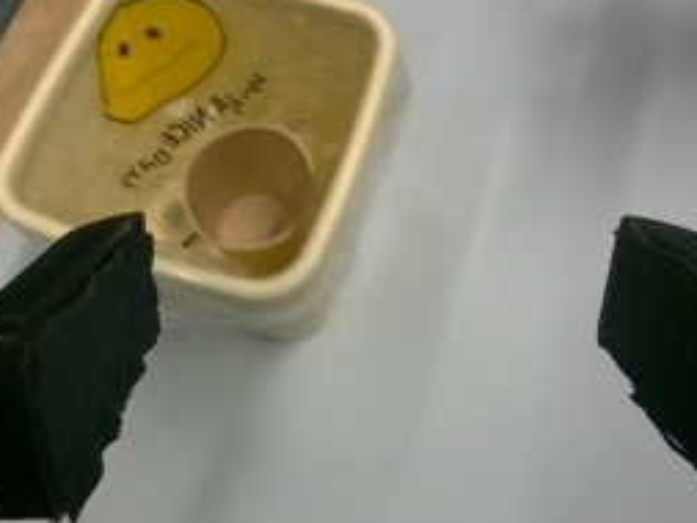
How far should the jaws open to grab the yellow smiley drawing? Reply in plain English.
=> The yellow smiley drawing is approximately 7.1 cm in width.
